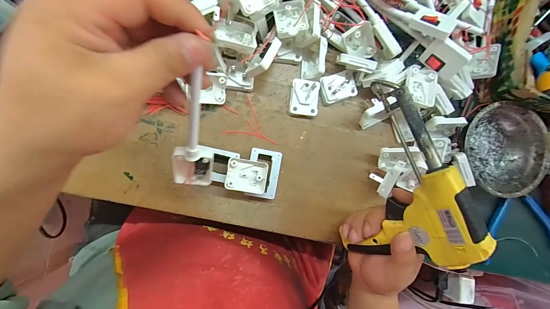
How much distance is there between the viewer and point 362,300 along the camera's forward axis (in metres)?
0.31

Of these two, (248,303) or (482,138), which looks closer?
(248,303)

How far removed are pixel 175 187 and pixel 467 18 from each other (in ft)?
1.46

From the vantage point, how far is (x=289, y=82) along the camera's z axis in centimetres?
33.9

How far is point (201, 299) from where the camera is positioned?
232 mm

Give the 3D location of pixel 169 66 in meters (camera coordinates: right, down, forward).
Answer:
(-0.061, -0.051, 0.145)

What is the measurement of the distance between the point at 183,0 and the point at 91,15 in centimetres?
4.5

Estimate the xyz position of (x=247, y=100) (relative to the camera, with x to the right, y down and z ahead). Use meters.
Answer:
(-0.037, -0.071, 0.331)

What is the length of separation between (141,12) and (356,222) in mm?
286

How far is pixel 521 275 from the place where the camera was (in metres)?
0.40

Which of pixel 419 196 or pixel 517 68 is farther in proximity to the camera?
pixel 517 68

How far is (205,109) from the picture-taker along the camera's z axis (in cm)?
32.5

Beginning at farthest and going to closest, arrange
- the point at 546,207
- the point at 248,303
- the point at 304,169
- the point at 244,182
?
the point at 546,207
the point at 304,169
the point at 244,182
the point at 248,303

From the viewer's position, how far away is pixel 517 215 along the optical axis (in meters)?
0.38

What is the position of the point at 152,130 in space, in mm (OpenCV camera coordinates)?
(-155, -30, 315)

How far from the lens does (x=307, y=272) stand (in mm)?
422

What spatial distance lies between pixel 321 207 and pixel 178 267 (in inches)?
7.47

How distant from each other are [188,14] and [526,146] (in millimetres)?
470

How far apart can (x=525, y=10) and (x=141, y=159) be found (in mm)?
526

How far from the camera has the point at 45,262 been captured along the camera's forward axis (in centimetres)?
52.6

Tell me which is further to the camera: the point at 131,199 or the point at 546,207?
the point at 546,207

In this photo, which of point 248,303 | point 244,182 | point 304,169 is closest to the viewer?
point 248,303

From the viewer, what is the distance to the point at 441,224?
230 mm
